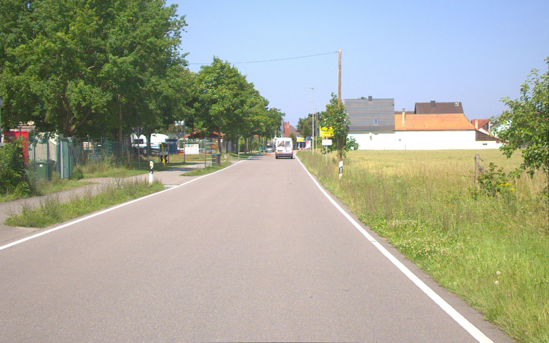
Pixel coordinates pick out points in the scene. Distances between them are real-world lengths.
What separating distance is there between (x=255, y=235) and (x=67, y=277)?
20.0 ft

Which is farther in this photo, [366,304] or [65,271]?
[65,271]

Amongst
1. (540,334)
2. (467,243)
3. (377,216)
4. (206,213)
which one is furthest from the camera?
(206,213)

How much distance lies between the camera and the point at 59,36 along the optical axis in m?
56.1

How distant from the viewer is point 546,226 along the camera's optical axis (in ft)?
50.4

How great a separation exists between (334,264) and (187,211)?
1071 centimetres

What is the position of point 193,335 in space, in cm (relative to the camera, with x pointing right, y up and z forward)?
(-66, -138, 812)

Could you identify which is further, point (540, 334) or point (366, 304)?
point (366, 304)

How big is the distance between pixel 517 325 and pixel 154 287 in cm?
424

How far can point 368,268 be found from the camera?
41.4 feet

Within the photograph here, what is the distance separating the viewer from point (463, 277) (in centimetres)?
1103

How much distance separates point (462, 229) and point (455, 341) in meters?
7.67

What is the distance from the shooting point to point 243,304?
968cm

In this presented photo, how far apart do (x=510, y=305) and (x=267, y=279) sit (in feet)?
11.5

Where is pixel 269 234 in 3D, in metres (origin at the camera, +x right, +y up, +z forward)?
(-0.05, -1.18, 17.56)

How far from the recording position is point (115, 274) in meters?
11.9

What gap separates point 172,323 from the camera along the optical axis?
8533mm

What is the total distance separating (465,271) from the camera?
11522 millimetres

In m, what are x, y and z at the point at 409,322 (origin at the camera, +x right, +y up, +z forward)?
(1.21, -1.37, 8.71)

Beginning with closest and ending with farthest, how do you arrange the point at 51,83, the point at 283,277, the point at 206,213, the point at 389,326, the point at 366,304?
the point at 389,326 < the point at 366,304 < the point at 283,277 < the point at 206,213 < the point at 51,83

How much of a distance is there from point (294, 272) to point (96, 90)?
45815 mm

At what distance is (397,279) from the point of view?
11.7 meters

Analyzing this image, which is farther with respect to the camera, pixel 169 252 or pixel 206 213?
pixel 206 213
